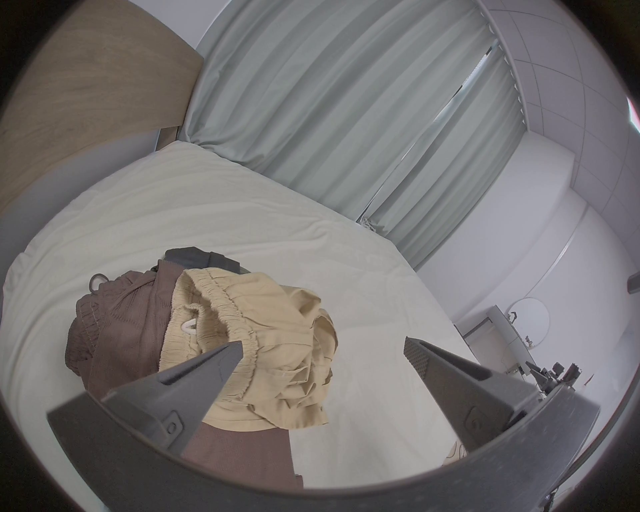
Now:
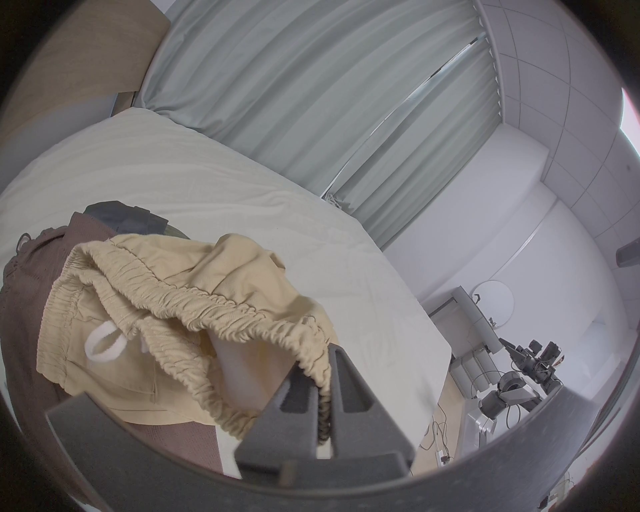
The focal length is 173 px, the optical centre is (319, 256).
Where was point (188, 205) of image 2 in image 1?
[249, 245]
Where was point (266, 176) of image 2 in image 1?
[307, 206]
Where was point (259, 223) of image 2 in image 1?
[308, 257]
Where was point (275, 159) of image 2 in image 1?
[313, 188]
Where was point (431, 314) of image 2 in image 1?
[466, 335]
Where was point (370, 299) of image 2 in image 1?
[406, 324]
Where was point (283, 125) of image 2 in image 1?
[319, 156]
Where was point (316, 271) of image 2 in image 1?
[359, 300]
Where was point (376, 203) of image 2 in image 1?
[409, 224]
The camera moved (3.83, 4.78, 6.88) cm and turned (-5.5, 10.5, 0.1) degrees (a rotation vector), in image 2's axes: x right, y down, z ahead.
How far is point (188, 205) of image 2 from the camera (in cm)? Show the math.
Match in image 1: (249, 245)
Lens distortion: too large to triangulate
Depth by eye: about 33.5 cm
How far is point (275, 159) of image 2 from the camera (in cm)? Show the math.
Match in image 1: (313, 188)
Lens distortion: too large to triangulate
Depth by eye: about 103.9 cm
